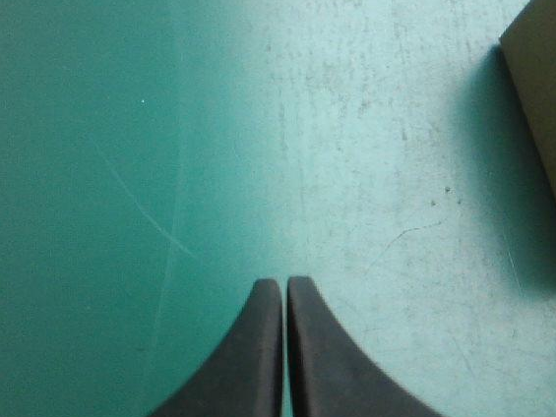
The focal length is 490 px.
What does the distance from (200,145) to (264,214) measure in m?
0.056

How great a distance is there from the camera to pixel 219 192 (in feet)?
0.889

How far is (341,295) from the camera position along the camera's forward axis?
25.6 cm

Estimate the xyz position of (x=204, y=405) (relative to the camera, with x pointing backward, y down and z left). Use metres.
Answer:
(-0.069, 0.027, 0.010)

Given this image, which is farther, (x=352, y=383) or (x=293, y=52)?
(x=293, y=52)

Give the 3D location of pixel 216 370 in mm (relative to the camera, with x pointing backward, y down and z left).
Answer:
(-79, 26, 10)

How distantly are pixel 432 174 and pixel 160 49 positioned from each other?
0.177 metres

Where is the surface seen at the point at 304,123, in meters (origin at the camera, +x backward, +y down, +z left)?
(-0.279, -0.049, -0.015)

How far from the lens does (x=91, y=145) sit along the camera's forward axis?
279 millimetres

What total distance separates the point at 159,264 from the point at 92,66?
0.420ft

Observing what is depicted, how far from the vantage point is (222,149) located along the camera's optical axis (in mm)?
276

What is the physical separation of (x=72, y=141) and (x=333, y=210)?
0.154m

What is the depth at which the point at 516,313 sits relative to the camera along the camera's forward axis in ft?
0.829

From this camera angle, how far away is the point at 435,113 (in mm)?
280

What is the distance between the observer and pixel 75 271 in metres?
0.260

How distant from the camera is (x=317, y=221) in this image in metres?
0.266

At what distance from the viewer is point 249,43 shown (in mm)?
292

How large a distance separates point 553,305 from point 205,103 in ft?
0.710

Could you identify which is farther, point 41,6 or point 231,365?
point 41,6

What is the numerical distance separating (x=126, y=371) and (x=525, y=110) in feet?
0.847
